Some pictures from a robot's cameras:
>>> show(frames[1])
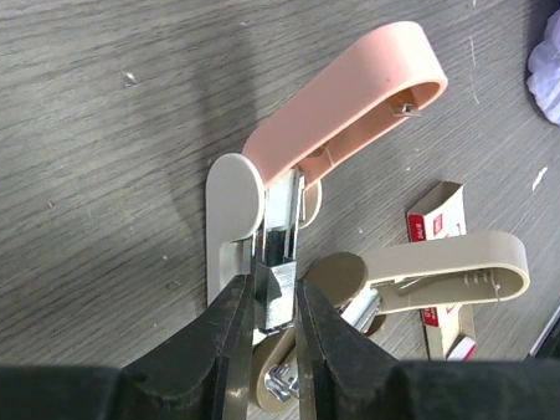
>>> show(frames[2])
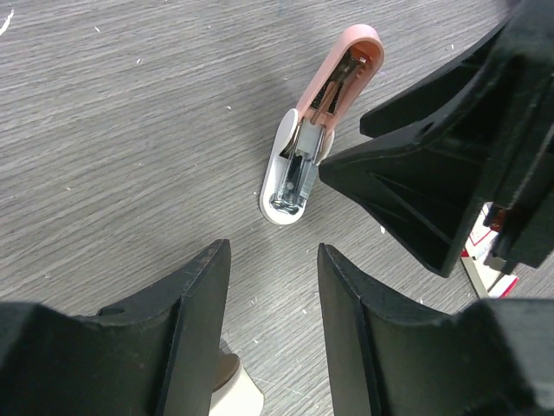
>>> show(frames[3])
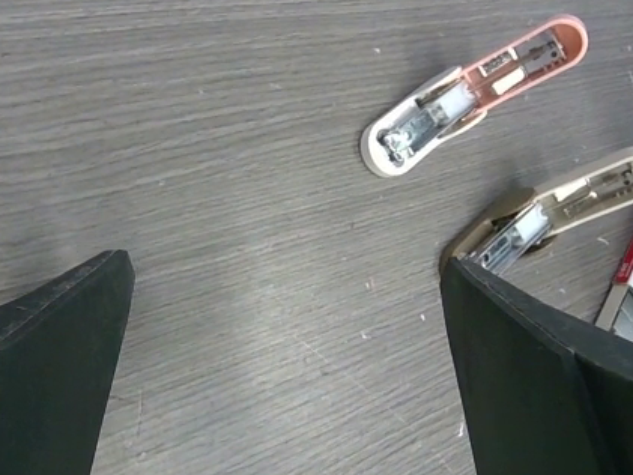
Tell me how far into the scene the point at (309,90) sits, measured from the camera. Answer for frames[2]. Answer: 0.186 metres
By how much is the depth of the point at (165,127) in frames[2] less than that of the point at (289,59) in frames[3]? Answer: 0.075 metres
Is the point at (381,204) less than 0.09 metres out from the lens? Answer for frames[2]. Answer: no
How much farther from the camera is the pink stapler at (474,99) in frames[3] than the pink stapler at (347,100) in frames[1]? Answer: 0.168 metres
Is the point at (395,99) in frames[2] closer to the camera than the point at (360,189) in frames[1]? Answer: yes
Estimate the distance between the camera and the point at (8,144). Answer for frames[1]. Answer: 0.115 metres
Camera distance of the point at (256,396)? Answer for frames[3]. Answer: 0.240 metres
